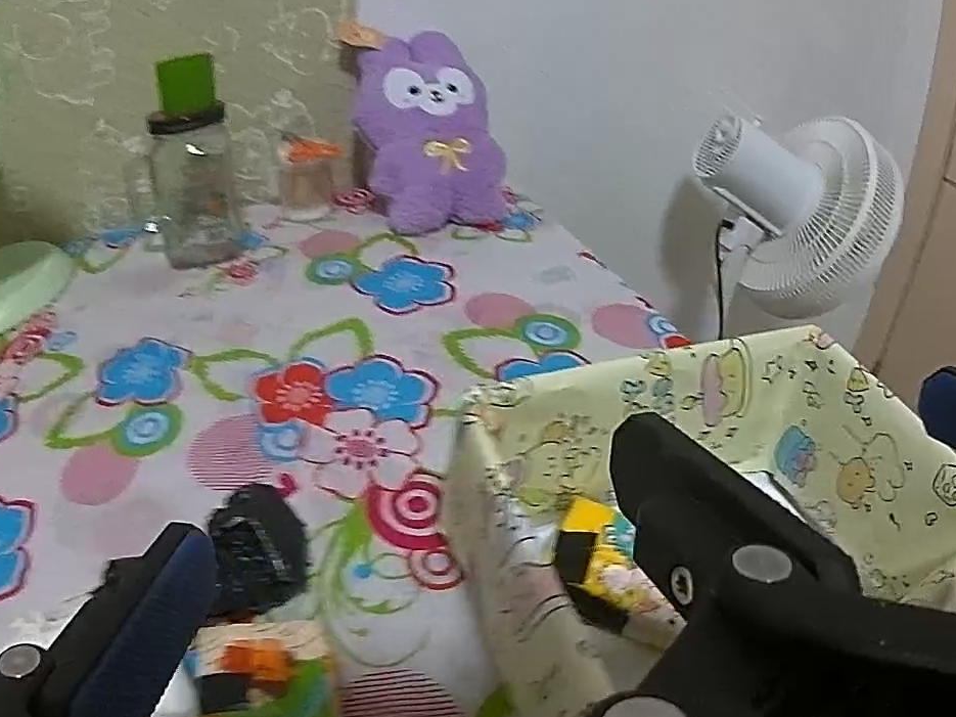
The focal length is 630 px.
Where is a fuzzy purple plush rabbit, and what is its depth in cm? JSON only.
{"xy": [418, 108], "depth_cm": 56.7}
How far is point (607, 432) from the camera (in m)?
0.269
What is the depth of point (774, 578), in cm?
5.6
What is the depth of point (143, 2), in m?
0.498
